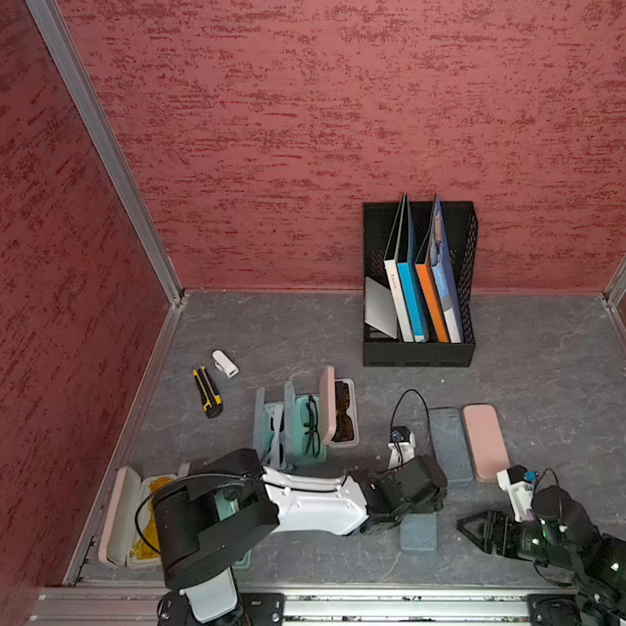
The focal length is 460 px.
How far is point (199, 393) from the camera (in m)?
1.027
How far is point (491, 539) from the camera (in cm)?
72.6
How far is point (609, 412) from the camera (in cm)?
101.4
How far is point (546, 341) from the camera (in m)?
1.144
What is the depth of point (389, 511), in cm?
64.8
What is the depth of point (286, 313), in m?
1.193
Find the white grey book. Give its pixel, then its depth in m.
(405, 328), 1.000 m
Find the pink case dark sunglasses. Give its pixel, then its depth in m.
(338, 409), 0.992 m
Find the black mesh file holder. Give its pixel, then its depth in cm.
(377, 351), 104.1 cm
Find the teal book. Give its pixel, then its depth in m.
(419, 312), 0.963 m
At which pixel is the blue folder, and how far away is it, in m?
(451, 308), 0.946 m
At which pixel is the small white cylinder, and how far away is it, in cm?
(222, 362), 105.2 cm
